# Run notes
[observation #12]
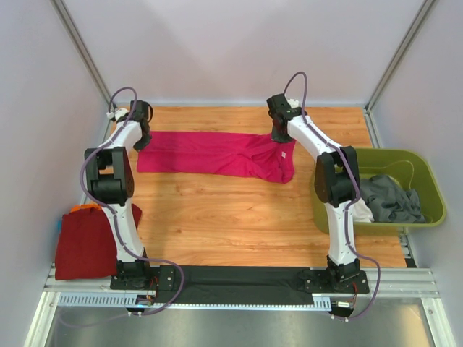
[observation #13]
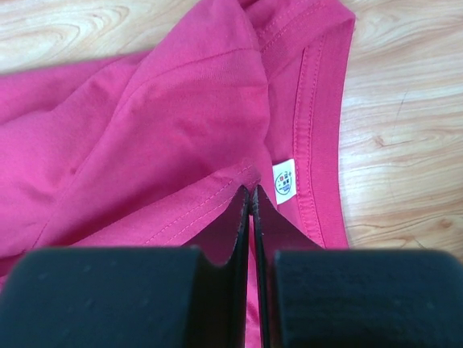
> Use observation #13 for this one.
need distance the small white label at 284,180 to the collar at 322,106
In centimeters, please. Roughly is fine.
roughly 5 cm
